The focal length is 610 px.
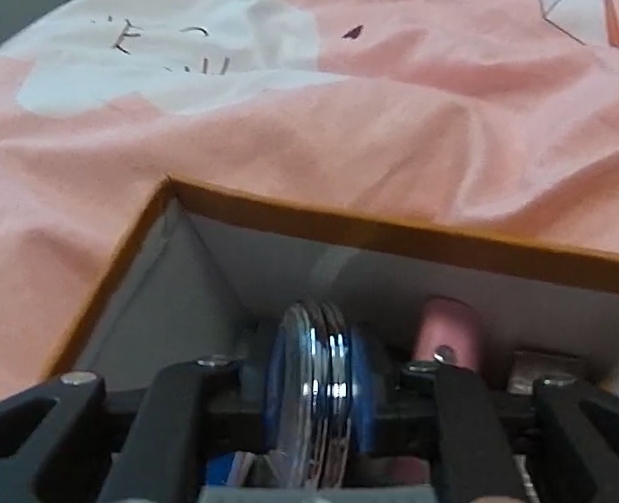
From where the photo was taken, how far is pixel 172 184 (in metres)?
0.177

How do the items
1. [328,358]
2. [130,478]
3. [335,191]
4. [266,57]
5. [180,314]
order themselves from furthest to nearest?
[266,57] > [335,191] > [180,314] > [328,358] > [130,478]

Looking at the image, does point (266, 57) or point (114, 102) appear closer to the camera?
point (114, 102)

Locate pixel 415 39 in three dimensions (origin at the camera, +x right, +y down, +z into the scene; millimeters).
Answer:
(57, -113, 316)

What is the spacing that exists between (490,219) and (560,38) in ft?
0.432

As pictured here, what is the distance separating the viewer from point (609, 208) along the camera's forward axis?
0.216m

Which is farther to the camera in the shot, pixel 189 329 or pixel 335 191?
pixel 335 191

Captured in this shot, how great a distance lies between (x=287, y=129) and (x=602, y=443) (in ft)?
0.675

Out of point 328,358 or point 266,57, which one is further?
point 266,57

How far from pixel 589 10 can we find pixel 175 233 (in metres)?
0.255

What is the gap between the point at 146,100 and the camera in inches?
10.90

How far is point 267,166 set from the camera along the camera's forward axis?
24.9 cm

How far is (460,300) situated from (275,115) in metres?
0.127

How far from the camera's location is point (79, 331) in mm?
156

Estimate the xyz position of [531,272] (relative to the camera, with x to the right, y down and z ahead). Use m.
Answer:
(0.054, 0.006, 0.145)

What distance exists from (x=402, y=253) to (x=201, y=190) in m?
0.058

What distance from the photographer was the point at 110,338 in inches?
6.66

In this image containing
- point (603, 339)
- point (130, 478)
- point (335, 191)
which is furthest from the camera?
point (335, 191)

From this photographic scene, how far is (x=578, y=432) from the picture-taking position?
0.072 metres

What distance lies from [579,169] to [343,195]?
3.69 inches

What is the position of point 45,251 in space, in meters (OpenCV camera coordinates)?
(-0.098, 0.002, 0.217)

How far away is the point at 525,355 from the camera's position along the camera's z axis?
0.579ft

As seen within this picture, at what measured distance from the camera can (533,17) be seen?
1.002 feet
